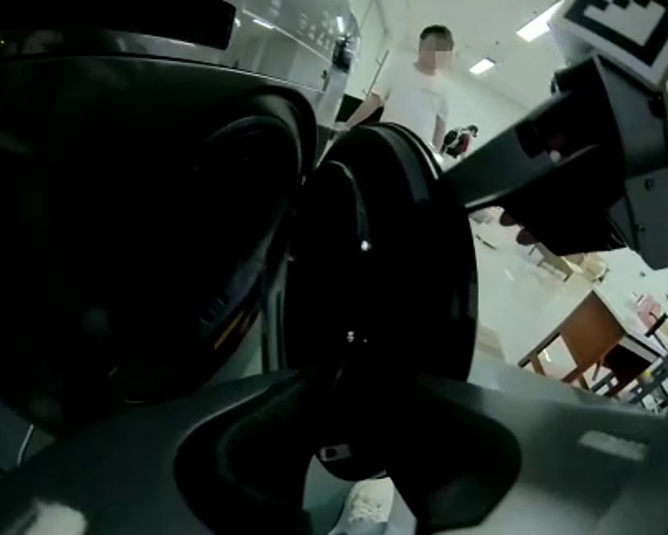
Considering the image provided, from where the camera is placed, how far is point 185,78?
112 millimetres

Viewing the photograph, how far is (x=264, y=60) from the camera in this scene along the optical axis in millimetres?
162

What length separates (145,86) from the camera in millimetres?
93

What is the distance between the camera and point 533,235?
153mm

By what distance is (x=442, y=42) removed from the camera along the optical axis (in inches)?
41.01

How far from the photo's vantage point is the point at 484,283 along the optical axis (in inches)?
84.97

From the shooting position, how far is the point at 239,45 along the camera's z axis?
130mm

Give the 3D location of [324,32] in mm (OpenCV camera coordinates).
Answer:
(-14, -268, 214)

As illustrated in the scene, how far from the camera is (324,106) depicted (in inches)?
13.89

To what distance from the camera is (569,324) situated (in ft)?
3.981
